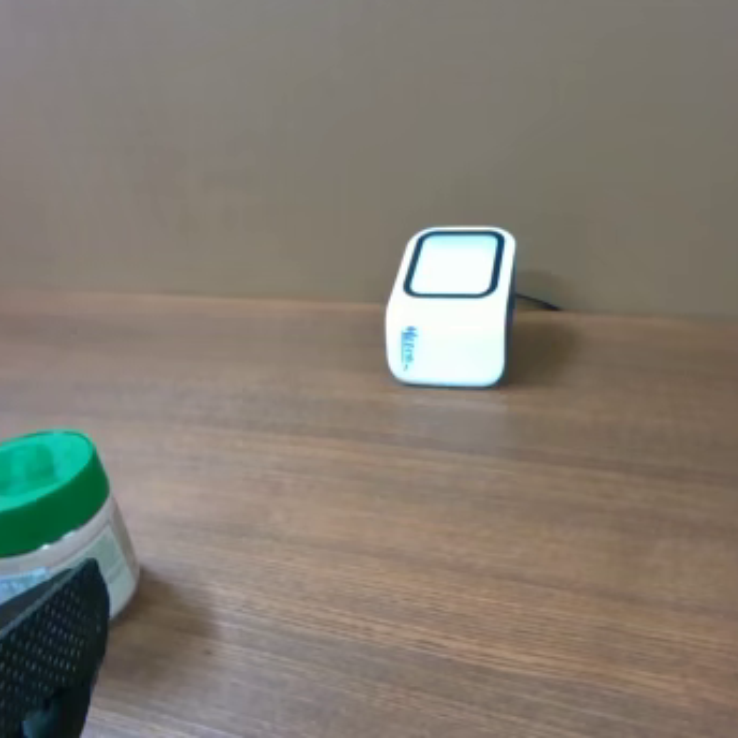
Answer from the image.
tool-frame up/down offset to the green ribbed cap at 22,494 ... Down 0.109 m
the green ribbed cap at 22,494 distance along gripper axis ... 0.171 m
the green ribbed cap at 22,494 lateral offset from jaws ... Left 0.181 m
